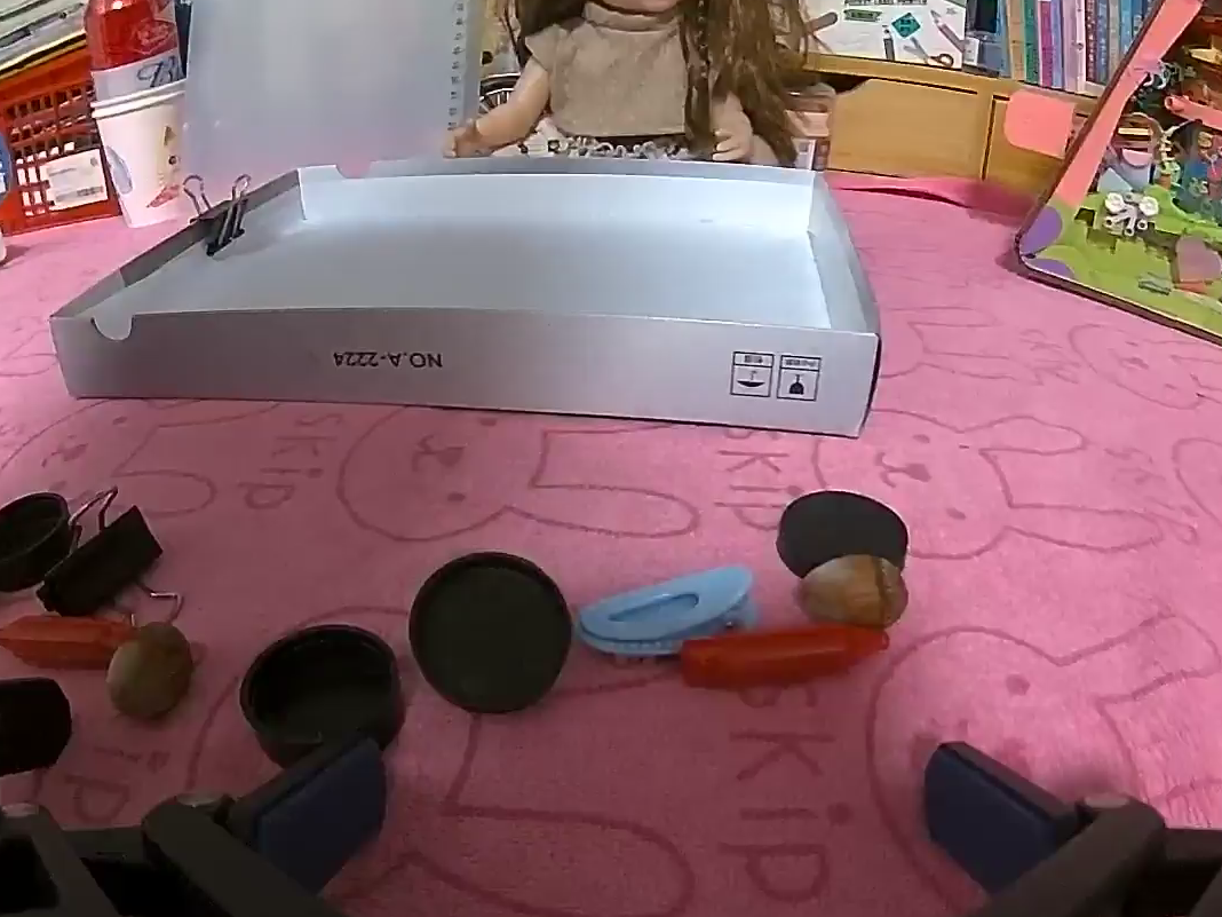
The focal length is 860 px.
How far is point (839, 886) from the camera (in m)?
0.14
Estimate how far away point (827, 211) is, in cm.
37.8
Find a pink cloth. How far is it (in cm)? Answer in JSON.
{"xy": [1139, 603], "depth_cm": 20.4}
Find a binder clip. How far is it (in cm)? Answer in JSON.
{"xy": [656, 618], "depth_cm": 18.3}
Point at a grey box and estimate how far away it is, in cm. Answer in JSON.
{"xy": [706, 293], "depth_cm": 35.1}
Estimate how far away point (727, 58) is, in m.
0.44
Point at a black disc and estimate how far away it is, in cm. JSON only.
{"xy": [820, 526], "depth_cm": 21.6}
